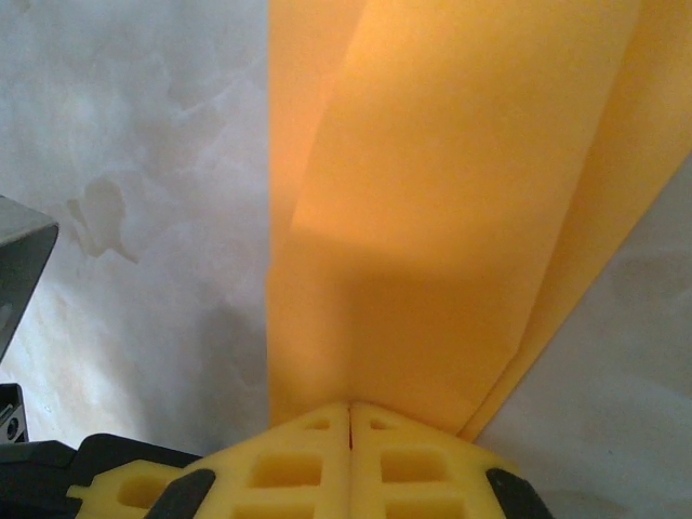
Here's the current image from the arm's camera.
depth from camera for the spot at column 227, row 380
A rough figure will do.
5 inches
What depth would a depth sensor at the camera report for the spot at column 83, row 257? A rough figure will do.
6 inches
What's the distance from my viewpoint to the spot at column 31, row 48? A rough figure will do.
6 inches
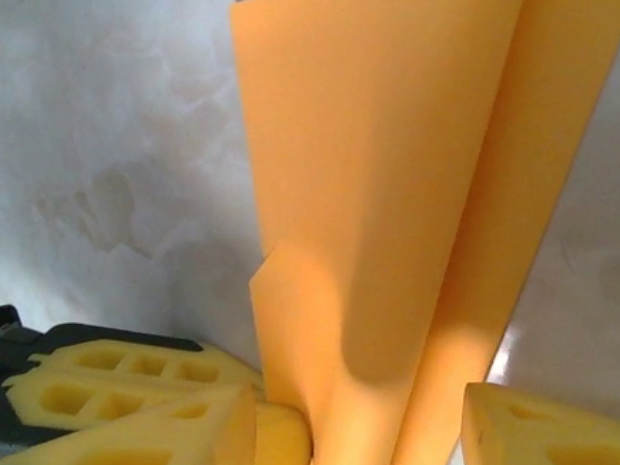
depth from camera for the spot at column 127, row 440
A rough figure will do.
3 inches
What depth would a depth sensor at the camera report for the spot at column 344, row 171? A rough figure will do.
4 inches
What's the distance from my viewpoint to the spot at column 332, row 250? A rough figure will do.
4 inches
